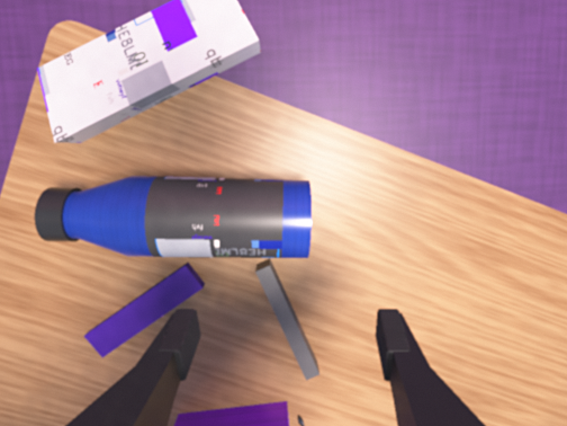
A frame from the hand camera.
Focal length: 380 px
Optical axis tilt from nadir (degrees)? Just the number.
10
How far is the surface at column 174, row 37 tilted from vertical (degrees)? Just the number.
60
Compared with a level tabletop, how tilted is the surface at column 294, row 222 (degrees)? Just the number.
6
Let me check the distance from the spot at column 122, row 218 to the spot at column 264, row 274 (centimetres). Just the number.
8.7
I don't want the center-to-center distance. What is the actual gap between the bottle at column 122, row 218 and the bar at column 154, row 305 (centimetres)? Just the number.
1.4
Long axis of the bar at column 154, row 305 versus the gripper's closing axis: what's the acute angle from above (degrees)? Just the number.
34
